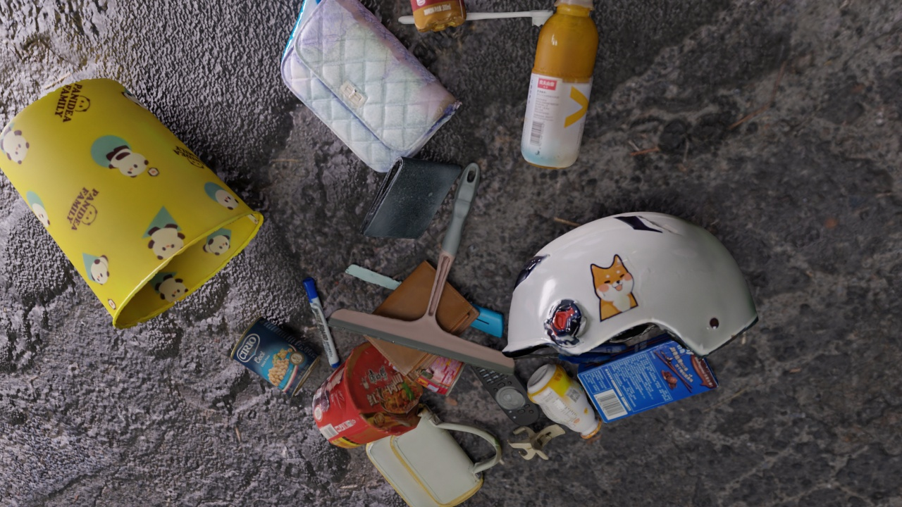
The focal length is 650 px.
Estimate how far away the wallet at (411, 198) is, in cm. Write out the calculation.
Opposite edges: (363, 234), (461, 167)
Real size across the line of sight ≈ 14.8 cm
Apparent size = sqrt((461 - 363)^2 + (234 - 167)^2) = 119 px
Depth = focal length * real size / apparent size = 650 * 14.8 / 119 = 80.8 cm
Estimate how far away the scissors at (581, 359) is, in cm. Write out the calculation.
Opposite edges: (516, 359), (627, 345)
Real size across the line of sight ≈ 14.4 cm
Apparent size = sqrt((627 - 516)^2 + (359 - 345)^2) = 112 px
Depth = focal length * real size / apparent size = 650 * 14.4 / 112 = 83.6 cm
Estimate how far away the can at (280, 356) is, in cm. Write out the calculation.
Opposite edges: (242, 334), (308, 377)
Real size across the line of sight ≈ 11.7 cm
Apparent size = sqrt((308 - 242)^2 + (377 - 334)^2) = 79 px
Depth = focal length * real size / apparent size = 650 * 11.7 / 79 = 96.3 cm
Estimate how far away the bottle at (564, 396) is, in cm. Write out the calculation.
Opposite edges: (535, 371), (596, 433)
Real size across the line of sight ≈ 11.8 cm
Apparent size = sqrt((596 - 535)^2 + (433 - 371)^2) = 87 px
Depth = focal length * real size / apparent size = 650 * 11.8 / 87 = 88.2 cm
